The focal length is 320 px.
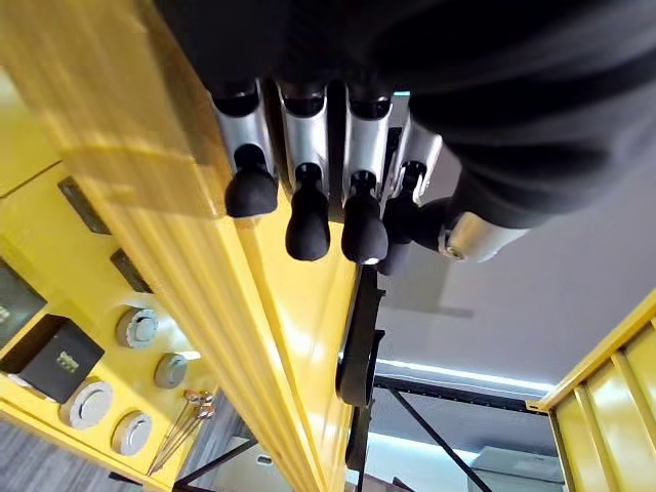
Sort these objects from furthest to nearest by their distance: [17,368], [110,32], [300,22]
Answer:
[17,368]
[110,32]
[300,22]

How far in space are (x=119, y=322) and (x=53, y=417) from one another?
0.186 m

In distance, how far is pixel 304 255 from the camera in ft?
0.357

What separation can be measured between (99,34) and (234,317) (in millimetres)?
161

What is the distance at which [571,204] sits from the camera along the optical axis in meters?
0.073

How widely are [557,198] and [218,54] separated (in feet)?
0.279

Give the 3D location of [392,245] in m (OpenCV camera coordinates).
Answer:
(0.024, -0.008, 0.133)

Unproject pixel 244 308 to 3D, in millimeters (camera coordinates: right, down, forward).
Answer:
(-59, 29, 210)

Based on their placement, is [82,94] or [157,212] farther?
[157,212]

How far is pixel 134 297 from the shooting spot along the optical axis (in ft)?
2.238

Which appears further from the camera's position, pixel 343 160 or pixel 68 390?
pixel 68 390

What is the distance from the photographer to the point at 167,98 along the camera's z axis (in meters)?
0.132

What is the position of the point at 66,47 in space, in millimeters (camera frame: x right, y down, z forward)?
(-110, -89, 131)

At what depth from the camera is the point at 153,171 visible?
0.158 metres

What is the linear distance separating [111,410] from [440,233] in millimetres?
791

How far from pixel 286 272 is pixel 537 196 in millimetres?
163

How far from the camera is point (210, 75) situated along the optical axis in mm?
84

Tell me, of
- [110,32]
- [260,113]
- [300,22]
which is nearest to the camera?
[300,22]

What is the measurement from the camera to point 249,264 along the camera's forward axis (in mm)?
193

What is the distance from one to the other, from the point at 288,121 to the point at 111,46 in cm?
8.8

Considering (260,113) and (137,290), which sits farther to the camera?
(137,290)

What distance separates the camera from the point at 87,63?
0.132 metres

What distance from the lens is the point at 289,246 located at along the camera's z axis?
108 millimetres
